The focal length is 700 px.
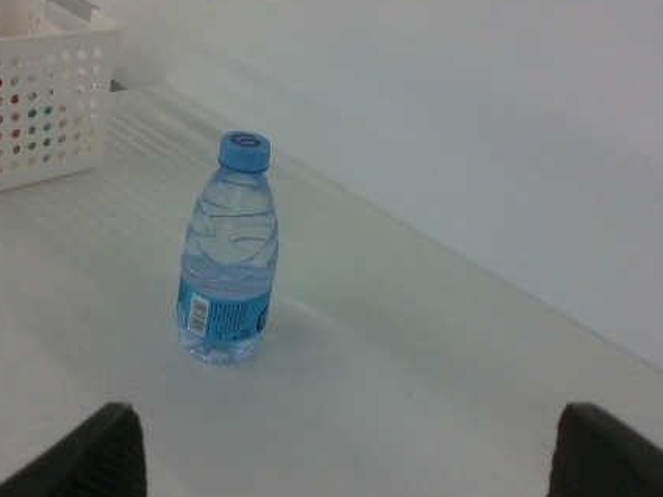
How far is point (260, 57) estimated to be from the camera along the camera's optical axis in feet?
2.612

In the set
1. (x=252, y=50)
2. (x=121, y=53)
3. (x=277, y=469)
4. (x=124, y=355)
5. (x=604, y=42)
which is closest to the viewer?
(x=277, y=469)

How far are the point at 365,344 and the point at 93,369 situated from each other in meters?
0.206

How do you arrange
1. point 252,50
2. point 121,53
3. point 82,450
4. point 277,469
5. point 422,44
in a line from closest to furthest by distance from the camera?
point 82,450 → point 277,469 → point 422,44 → point 252,50 → point 121,53

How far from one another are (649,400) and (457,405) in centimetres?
17.2

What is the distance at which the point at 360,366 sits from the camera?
53.1 cm

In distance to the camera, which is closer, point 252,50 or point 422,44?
point 422,44

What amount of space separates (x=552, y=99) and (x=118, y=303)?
0.390 m

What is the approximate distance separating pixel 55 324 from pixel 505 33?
0.431m

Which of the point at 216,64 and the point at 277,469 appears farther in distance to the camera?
the point at 216,64

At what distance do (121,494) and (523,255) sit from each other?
1.970 ft

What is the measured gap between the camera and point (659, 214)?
0.578 metres

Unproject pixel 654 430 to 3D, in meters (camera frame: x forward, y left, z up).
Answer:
(0.544, -0.244, -0.138)

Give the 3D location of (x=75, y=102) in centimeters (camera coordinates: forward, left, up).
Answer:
(64.1, 23.3, 13.3)

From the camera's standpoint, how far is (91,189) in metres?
0.665

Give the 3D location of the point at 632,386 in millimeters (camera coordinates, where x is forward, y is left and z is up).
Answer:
(586, -245, -113)

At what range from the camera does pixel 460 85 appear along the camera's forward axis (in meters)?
0.650

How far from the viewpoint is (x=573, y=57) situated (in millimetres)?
579

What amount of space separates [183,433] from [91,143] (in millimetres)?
359

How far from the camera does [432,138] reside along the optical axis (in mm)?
688

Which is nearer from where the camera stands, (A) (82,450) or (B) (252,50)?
(A) (82,450)

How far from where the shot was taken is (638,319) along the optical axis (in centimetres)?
61.7

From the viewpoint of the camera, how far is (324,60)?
2.428 feet
